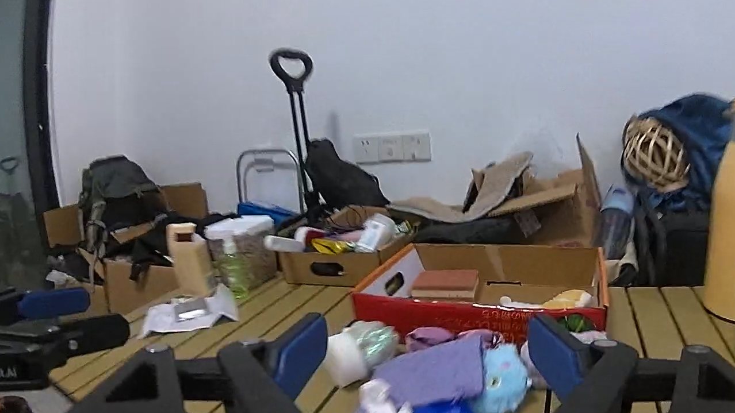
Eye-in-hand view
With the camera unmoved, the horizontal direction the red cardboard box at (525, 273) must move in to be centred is left.
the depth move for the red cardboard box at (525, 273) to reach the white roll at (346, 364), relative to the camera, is closer
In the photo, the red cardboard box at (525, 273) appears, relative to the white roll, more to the right.
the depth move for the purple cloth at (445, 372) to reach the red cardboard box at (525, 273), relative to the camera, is farther
